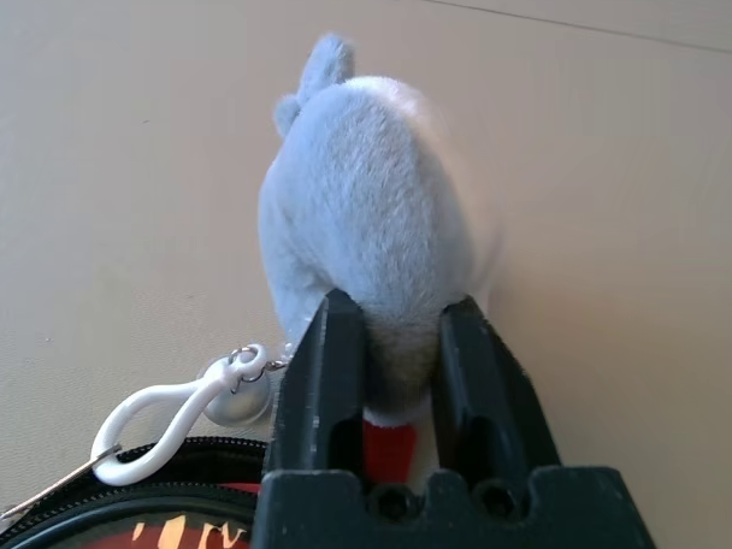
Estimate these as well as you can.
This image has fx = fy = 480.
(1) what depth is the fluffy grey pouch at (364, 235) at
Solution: 10.5 cm
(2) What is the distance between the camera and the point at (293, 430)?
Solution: 7.8 cm
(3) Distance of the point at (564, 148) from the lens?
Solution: 20.5 cm
